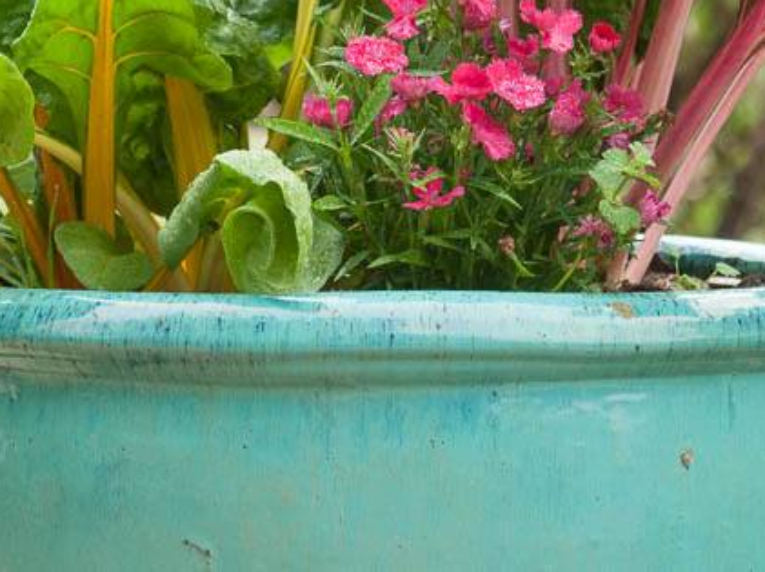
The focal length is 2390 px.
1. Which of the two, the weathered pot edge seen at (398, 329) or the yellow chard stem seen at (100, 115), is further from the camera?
The yellow chard stem.
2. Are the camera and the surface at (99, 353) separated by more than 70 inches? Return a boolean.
False
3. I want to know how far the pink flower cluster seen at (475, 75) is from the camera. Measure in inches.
39.8 inches.
